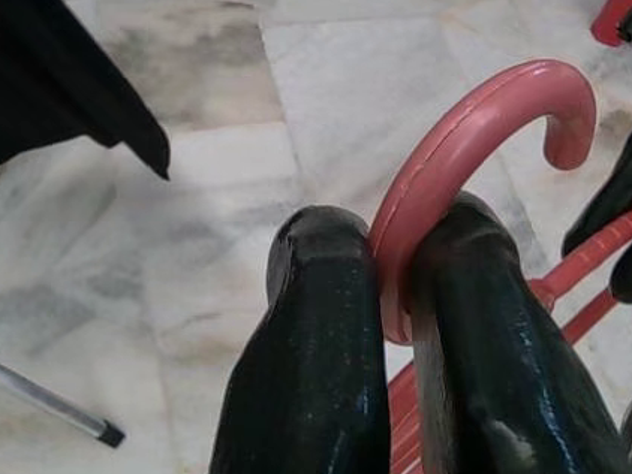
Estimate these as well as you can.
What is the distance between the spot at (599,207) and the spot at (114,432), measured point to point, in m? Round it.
0.79
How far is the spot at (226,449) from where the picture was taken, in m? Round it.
0.06
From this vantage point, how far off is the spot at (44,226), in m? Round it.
1.01
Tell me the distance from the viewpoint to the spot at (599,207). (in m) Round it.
0.21
